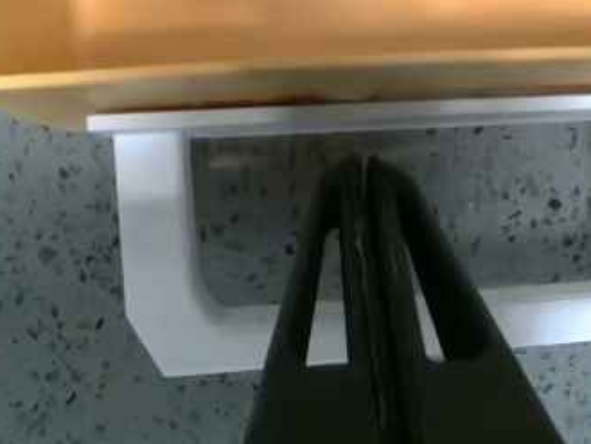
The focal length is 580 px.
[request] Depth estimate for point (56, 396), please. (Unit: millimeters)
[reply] 158 millimeters
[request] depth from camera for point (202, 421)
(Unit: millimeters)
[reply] 160 millimeters
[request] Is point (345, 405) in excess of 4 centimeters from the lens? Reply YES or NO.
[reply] YES
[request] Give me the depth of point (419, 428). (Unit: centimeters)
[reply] 7.7 centimeters
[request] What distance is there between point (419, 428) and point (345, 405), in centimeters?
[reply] 1.1 centimeters
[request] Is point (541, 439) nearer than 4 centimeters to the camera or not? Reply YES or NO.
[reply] NO
